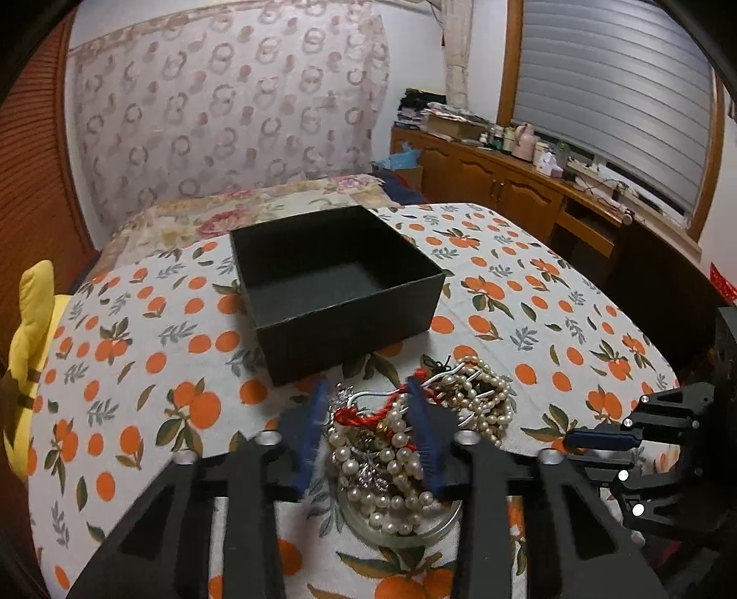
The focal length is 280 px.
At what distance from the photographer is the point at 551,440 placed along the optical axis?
15.5 cm

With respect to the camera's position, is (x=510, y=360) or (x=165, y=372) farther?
(x=510, y=360)

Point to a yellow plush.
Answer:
[32, 331]

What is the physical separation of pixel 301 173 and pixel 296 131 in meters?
0.337

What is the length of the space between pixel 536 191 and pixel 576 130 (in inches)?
25.90

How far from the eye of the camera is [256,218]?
1.001 metres

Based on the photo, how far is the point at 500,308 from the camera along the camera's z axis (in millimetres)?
256

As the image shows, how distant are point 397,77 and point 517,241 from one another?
215.3 cm

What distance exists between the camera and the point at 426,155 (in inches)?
68.00

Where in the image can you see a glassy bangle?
(400, 530)

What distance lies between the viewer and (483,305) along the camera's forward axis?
0.256 m

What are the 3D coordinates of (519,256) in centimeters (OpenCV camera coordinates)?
(20.4, -7.7, 34.1)

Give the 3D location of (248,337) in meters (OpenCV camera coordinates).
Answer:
(-0.093, 0.018, 0.206)

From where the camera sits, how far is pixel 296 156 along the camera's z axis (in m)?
1.789

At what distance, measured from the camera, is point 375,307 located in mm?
171

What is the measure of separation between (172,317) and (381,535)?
235mm

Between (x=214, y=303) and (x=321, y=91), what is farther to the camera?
(x=321, y=91)

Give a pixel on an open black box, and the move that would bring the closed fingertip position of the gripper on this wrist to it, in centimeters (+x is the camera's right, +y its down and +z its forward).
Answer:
(345, 322), offset (-1.3, -3.0, 3.7)

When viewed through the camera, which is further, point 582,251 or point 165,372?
point 582,251

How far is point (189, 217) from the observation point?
3.274 feet
